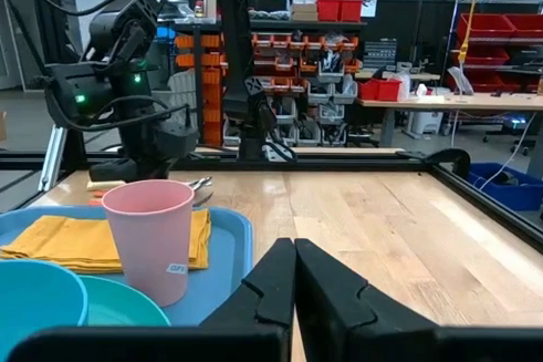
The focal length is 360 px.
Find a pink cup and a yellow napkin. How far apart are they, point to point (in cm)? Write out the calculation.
Pink cup: pixel (142, 249), depth ≈ 30.1 cm
Yellow napkin: pixel (71, 242), depth ≈ 41.8 cm
Gap in the image plane ≈ 12.2 cm
Depth gap = 41.8 - 30.1 = 11.7 cm
Distance = √(gap in the image plane² + depth gap²) = √(12.2² + 11.7²) = 16.9 cm
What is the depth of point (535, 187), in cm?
215.5
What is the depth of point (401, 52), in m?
3.506
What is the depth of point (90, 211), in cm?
48.1
